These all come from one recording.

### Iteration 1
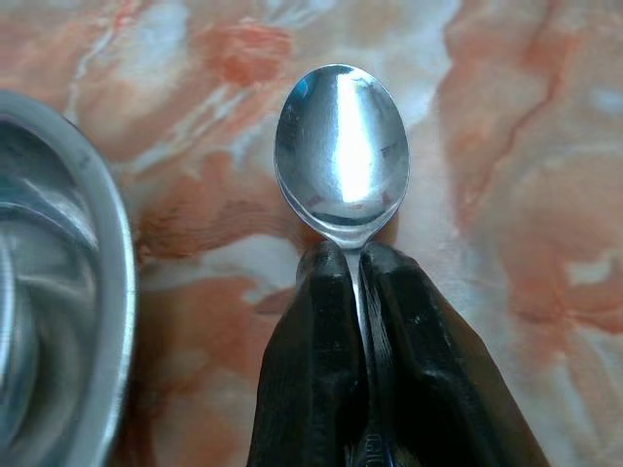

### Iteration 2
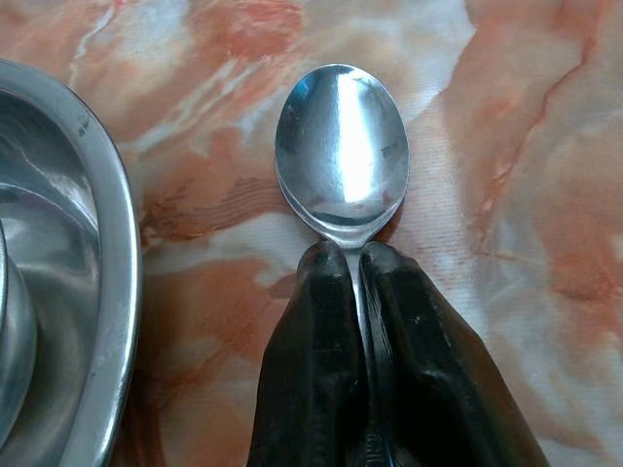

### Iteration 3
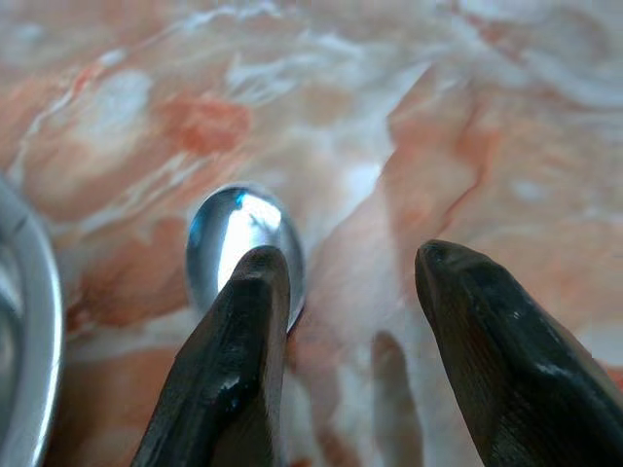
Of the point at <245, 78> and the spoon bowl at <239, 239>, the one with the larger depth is the point at <245, 78>.
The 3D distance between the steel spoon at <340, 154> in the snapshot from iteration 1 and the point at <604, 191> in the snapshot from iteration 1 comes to 0.092m.
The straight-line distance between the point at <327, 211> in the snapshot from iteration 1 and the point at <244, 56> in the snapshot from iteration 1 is 0.106m.
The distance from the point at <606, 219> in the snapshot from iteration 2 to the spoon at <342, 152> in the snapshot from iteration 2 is 0.079m.
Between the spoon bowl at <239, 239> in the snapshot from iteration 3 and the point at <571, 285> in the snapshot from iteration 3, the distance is 0.127m.
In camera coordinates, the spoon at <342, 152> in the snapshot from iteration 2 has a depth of 0.121m.
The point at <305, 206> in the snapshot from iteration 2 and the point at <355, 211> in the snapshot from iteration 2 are 0.015m apart.
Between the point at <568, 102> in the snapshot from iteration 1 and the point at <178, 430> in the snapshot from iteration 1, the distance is 0.178m.
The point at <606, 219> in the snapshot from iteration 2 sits 0.111m from the camera.
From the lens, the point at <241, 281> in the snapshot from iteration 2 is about 0.120m away.
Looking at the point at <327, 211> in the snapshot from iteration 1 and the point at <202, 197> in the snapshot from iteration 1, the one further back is the point at <202, 197> in the snapshot from iteration 1.
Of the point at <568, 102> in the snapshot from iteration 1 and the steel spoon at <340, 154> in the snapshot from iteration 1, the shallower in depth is the steel spoon at <340, 154> in the snapshot from iteration 1.
